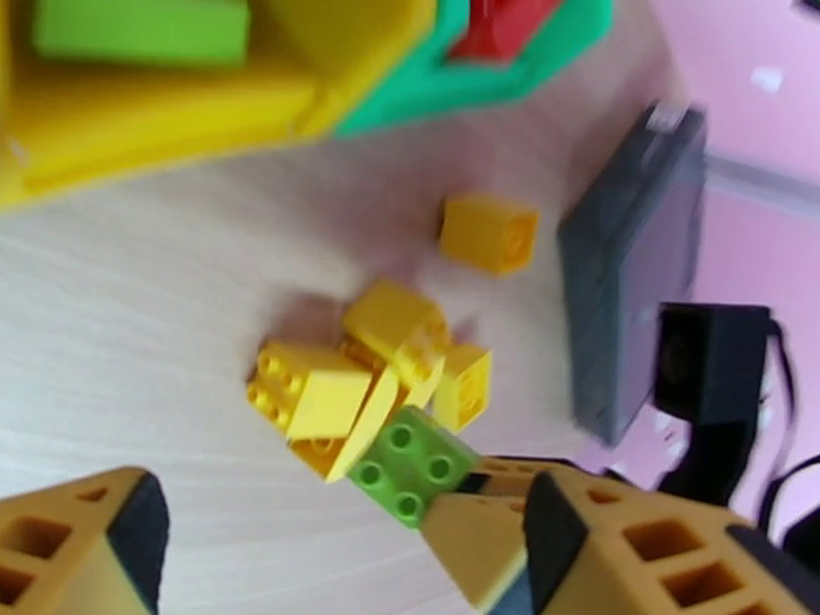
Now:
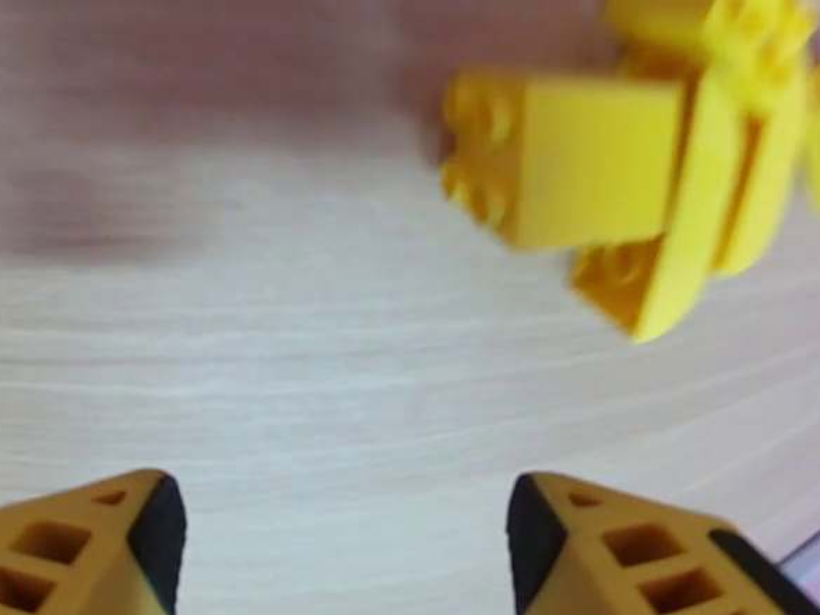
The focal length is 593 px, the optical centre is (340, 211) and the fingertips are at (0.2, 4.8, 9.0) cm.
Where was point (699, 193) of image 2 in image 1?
[368, 419]
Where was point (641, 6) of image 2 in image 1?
[365, 326]
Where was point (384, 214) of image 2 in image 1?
[216, 403]
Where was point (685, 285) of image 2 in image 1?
[353, 459]
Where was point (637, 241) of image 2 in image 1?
[336, 437]
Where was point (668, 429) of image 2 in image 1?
[327, 534]
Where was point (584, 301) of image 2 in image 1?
[296, 455]
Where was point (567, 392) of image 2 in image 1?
[274, 502]
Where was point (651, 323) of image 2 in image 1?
[332, 474]
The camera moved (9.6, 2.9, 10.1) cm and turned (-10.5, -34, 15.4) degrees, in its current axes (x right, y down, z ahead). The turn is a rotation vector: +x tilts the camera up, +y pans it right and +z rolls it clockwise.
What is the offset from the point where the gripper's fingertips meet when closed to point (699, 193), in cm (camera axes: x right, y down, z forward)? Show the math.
Same point in image 1: (368, 419)
Lens distortion: too large to triangulate
Estimated depth ≈ 11.1 cm
Right of the camera ≈ 7.9 cm
Down from the camera ≈ -0.4 cm
Offset = (right, down, depth) - fingertips = (7.9, -0.4, 11.1) - (0.2, 4.8, 9.0) = (7.7, -5.2, 2.1) cm
Between the fingers? no
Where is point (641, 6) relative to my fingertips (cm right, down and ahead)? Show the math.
Same point in image 1: (365, 326)
Lens distortion: too large to triangulate
Estimated depth ≈ 11.5 cm
Right of the camera ≈ 6.9 cm
Down from the camera ≈ -4.7 cm
Offset = (right, down, depth) - fingertips = (6.9, -4.7, 11.5) - (0.2, 4.8, 9.0) = (6.7, -9.5, 2.5) cm
Between the fingers? no
